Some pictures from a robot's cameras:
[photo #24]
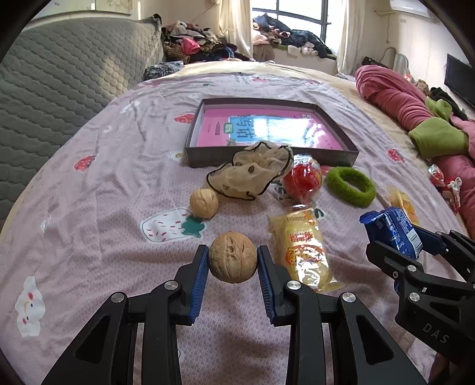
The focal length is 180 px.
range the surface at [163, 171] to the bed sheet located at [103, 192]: 10 cm
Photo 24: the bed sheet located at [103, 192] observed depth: 23 cm
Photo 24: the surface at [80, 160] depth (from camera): 28 cm
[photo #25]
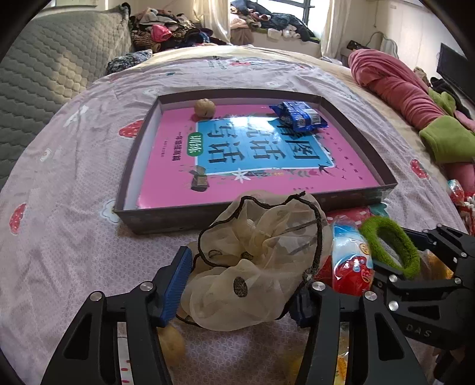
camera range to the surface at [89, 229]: 14 cm
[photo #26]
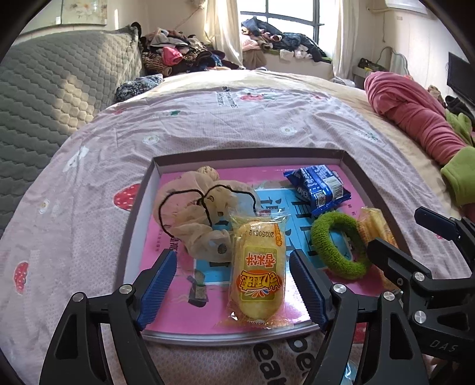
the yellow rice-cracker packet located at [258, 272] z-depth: 13 cm
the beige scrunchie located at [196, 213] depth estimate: 16 cm
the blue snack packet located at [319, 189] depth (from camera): 20 cm
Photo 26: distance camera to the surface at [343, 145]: 31 cm
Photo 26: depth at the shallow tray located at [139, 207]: 19 cm
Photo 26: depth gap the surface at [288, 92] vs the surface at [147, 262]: 41 cm
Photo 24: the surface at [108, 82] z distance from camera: 57 cm
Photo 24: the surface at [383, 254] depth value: 10 cm
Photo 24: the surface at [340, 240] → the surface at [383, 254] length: 8 cm
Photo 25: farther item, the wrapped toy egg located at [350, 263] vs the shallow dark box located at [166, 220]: the shallow dark box
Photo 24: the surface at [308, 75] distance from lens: 97 cm
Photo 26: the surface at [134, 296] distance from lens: 7 cm
